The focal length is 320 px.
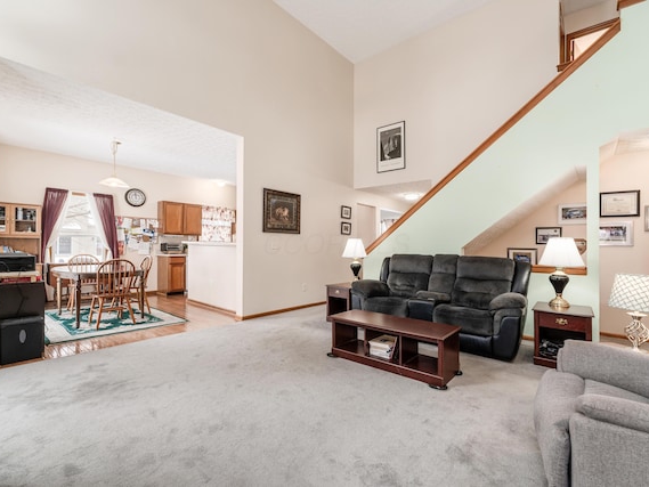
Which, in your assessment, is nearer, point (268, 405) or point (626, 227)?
point (268, 405)

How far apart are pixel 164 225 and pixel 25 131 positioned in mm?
2767

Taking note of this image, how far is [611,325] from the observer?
377 centimetres

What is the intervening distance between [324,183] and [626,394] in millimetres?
5119

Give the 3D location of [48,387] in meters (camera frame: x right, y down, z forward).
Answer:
(-2.09, 1.09, 2.48)

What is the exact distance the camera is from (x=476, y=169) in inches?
155

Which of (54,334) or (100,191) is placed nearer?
(54,334)

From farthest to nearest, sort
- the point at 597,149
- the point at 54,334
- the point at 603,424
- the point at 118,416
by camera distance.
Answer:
the point at 54,334
the point at 597,149
the point at 118,416
the point at 603,424

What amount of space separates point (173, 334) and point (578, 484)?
3905 mm

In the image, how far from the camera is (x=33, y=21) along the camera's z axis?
116 inches

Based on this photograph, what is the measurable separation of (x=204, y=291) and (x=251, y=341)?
2.42 m

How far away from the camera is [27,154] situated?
581cm

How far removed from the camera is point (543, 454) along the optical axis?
1328mm

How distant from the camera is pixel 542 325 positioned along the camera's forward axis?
2841 mm

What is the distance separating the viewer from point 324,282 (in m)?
6.05

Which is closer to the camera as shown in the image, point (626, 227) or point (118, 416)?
point (118, 416)

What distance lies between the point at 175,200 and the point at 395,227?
18.1 feet

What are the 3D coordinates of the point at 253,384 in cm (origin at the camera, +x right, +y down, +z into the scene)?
(-54, 110, 248)

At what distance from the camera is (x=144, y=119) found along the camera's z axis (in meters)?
4.03

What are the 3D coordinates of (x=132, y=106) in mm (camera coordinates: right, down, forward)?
(-2172, -1558, 3686)

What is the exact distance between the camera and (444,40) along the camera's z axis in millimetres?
5470

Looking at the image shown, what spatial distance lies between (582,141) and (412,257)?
222 cm

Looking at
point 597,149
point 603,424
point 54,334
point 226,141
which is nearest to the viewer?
point 603,424
